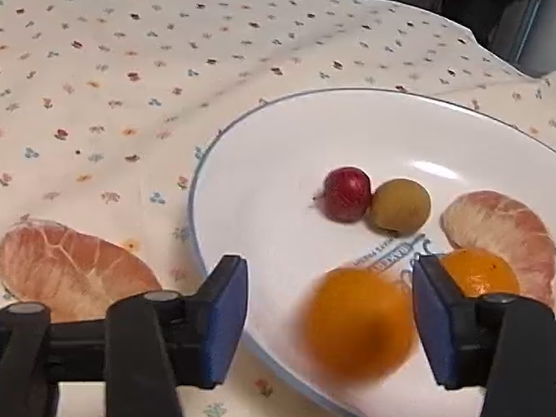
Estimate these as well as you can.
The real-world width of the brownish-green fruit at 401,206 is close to 3cm.
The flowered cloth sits 32cm from the camera.
